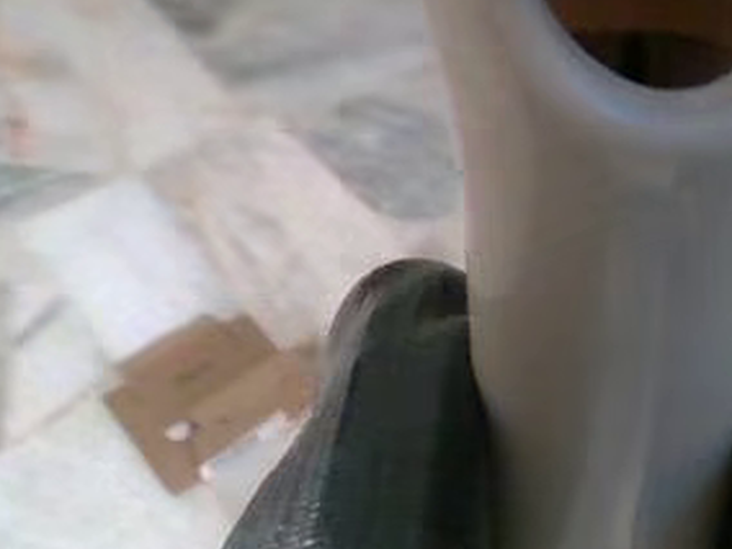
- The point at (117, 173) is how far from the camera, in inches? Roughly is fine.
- approx. 48 in
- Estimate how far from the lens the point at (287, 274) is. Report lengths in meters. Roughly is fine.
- approx. 1.10 m
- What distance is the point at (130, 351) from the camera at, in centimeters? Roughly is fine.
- approx. 105 cm
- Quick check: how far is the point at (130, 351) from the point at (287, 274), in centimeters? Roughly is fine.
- approx. 17 cm
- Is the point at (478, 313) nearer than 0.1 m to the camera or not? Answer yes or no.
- yes
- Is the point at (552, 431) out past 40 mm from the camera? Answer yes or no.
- yes
